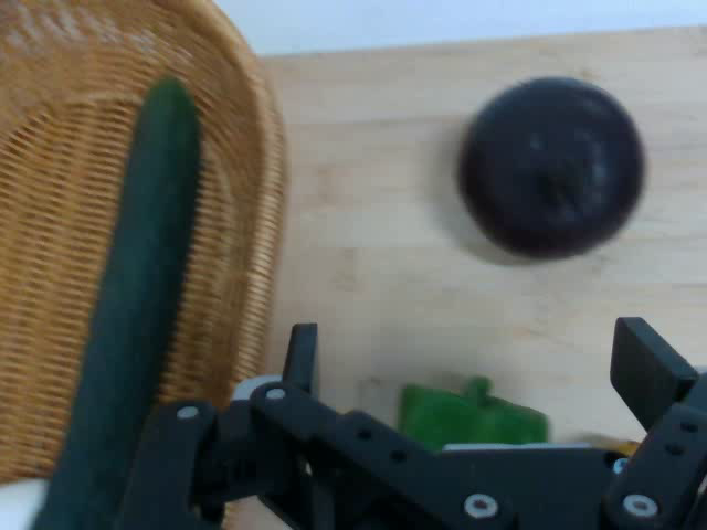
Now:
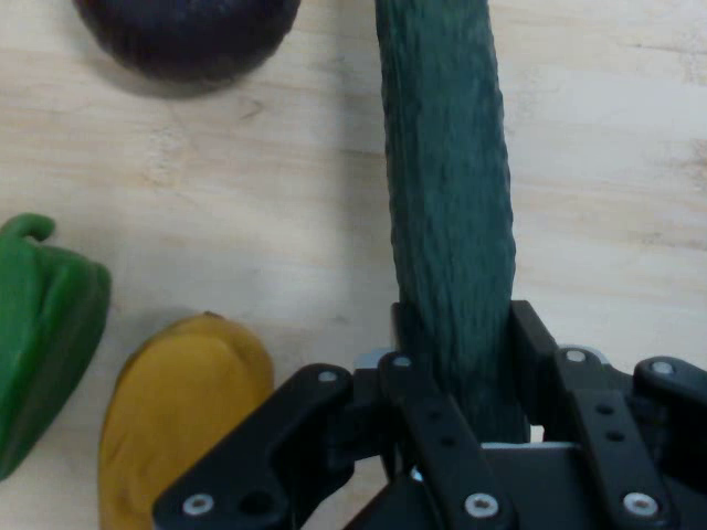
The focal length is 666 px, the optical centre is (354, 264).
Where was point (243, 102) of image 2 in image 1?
[588, 258]
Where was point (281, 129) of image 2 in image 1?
[624, 276]
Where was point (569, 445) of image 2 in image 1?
on the gripper
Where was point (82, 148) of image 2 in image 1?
[474, 314]
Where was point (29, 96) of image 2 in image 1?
[427, 280]
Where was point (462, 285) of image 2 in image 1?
out of view
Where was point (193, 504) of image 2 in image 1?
on the gripper
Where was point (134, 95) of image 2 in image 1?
[502, 267]
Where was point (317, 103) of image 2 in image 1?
[650, 249]
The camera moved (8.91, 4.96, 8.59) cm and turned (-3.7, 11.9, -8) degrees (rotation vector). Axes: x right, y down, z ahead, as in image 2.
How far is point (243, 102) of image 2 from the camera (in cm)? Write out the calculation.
Match in image 1: (588, 258)
Lens distortion: small
Corrected for the turn = (588, 258) rotated by (3.7, -11.9, 8) degrees = (443, 238)
Disparity in x = 443 − 243 = 200 px
Pixels from centre = 443 − 354 = 89 px
Depth = (focal length × move right − pixels from centre × move ahead) / disparity = (666 × 8.91 − 89 × 8.59) / 200 = (5934.06 − 764.51) / 200 = 5169.55 / 200 = 25.8 cm
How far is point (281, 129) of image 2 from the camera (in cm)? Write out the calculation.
Match in image 1: (624, 276)
Lens distortion: small
Corrected for the turn = (624, 276) rotated by (3.7, -11.9, 8) degrees = (473, 259)
Disparity in x = 473 − 281 = 192 px
Pixels from centre = 473 − 354 = 119 px
Depth = (focal length × move right − pixels from centre × move ahead) / disparity = (666 × 8.91 − 119 × 8.59) / 192 = (5934.06 − 1022.21) / 192 = 4911.85 / 192 = 25.6 cm
